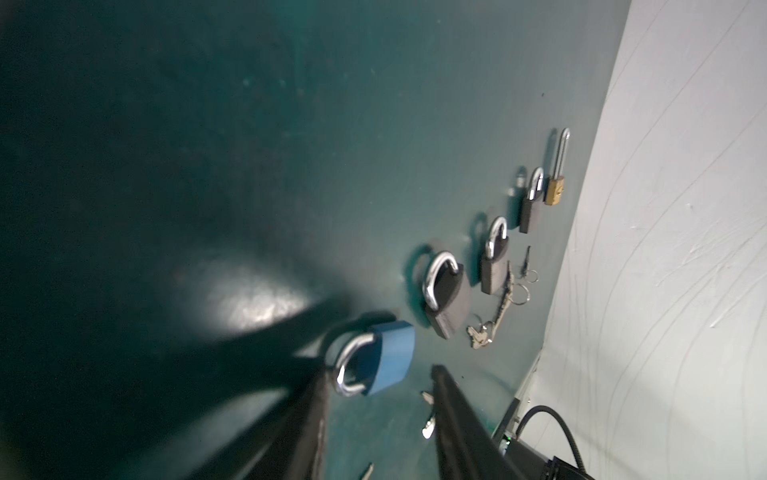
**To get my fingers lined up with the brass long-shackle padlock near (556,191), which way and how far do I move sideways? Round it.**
For the brass long-shackle padlock near (556,191): 19 centimeters right.

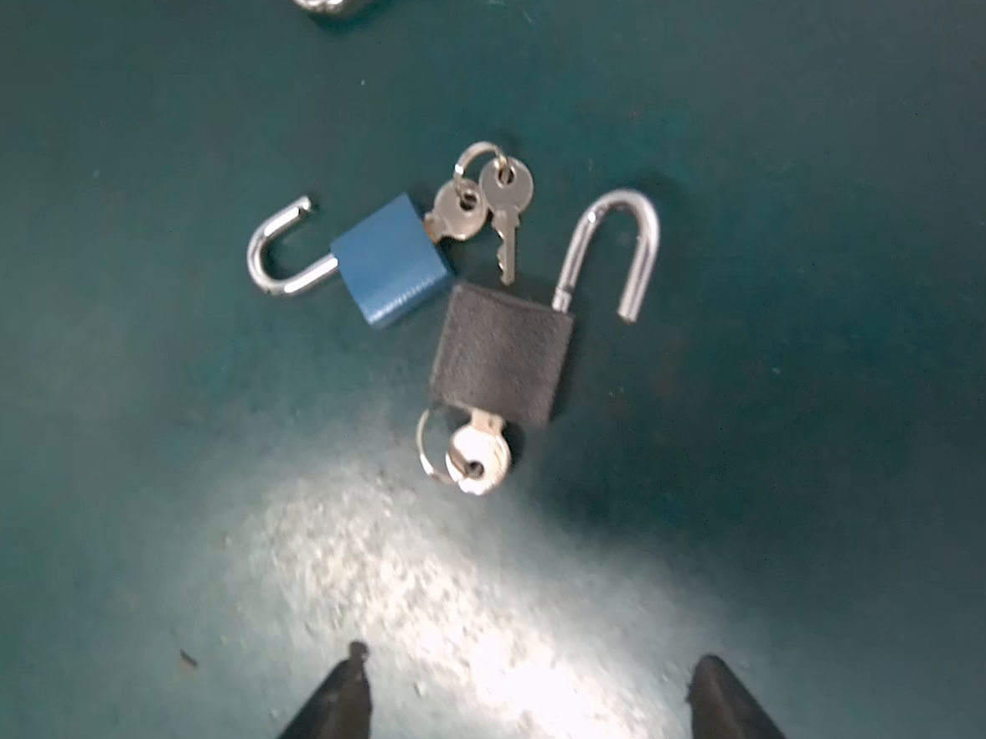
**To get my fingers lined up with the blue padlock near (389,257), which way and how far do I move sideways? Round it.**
For the blue padlock near (389,257): 3 centimeters left.

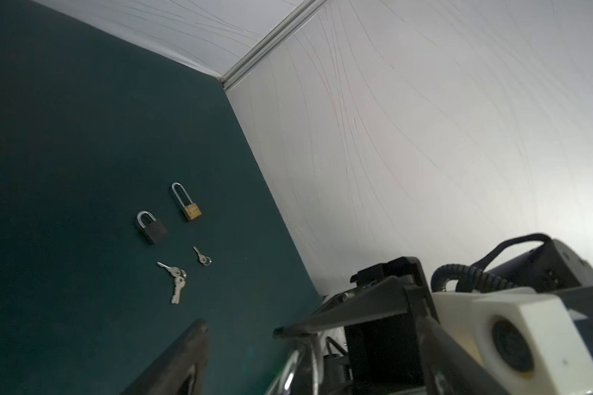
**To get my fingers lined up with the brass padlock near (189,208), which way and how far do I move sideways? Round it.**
For the brass padlock near (189,208): 22 centimeters left.

